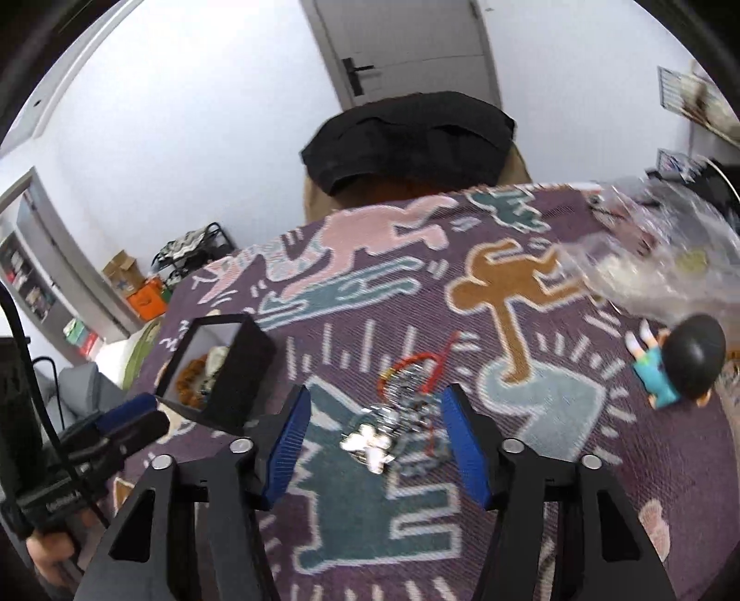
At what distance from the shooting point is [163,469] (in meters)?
0.055

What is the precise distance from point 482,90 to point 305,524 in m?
1.840

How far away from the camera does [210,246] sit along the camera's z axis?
1629mm

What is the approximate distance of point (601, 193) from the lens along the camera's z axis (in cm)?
33.6

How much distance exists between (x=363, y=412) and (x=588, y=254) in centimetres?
28.1

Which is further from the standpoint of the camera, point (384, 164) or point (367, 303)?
point (384, 164)

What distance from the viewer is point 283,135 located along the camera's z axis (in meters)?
1.311

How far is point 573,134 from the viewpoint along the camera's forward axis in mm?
712

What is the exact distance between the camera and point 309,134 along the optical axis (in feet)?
4.355

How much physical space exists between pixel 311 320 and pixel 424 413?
0.570 feet

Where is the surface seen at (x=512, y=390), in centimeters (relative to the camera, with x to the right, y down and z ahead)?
(11.2, 5.9, 20.7)

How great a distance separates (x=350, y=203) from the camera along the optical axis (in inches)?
23.25

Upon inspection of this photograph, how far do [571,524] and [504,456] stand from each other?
30mm

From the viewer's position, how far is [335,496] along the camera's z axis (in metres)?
0.189

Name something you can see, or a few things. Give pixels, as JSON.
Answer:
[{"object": "red cord bracelet", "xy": [416, 365]}, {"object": "clear plastic bag", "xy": [656, 259]}]

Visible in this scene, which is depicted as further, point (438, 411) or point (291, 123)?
point (291, 123)

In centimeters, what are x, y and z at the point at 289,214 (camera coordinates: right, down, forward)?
(-55.0, -67.0, 170.4)

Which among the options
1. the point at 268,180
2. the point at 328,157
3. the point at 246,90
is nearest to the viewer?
the point at 328,157
